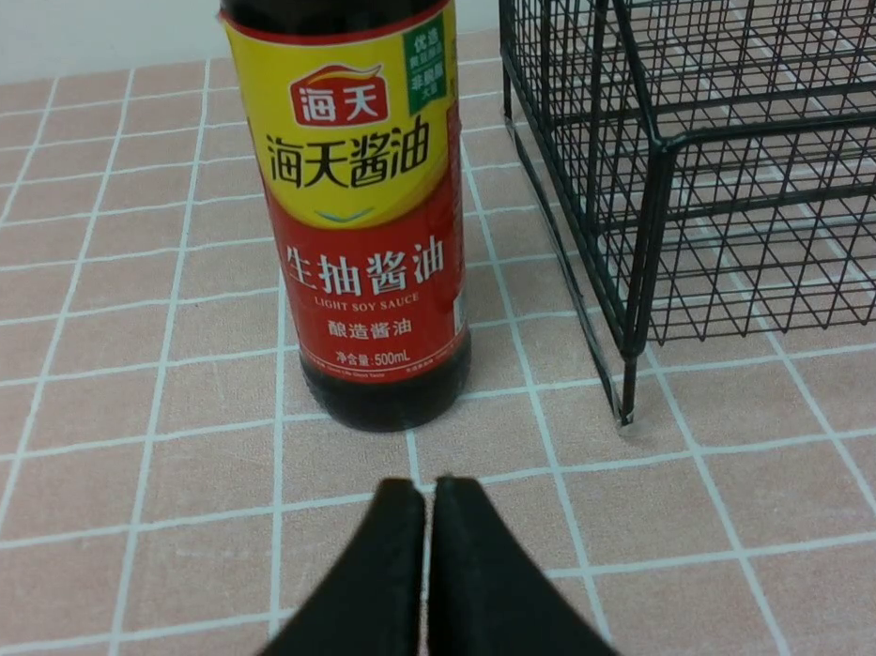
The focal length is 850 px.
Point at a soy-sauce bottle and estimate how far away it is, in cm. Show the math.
Position in the image: (360, 225)
Endpoints: (267, 207), (460, 198)
Apparent span = √((460 - 267)² + (207 - 198)²) = 193 px
True span ≈ 5.8 cm
Distance = focal length × true span / apparent span = 850 × 5.8 / 193 = 25.5 cm
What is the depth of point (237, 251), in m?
0.397
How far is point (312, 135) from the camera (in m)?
0.219
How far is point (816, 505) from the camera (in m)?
0.277
